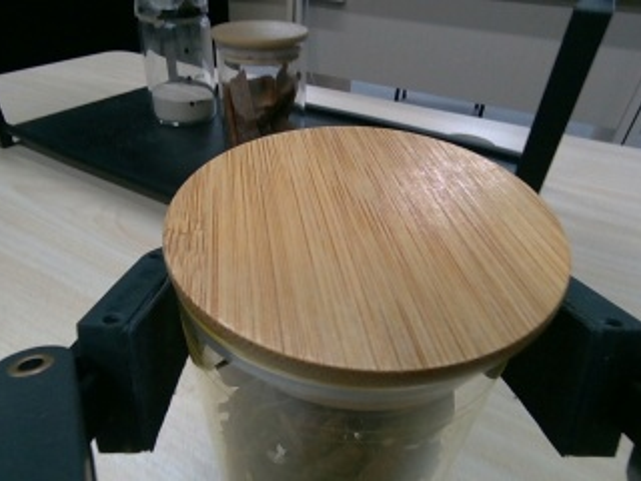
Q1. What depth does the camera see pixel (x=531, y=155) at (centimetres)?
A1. 15.4 cm from the camera.

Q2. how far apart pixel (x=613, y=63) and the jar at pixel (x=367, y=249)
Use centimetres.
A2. ~162.9 cm

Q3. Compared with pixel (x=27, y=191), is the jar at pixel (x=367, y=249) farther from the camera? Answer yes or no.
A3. No.

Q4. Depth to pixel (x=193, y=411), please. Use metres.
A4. Around 0.167 m.

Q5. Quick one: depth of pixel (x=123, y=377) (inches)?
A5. That's 2.5 in.

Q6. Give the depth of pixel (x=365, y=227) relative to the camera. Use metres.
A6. 0.062 m.

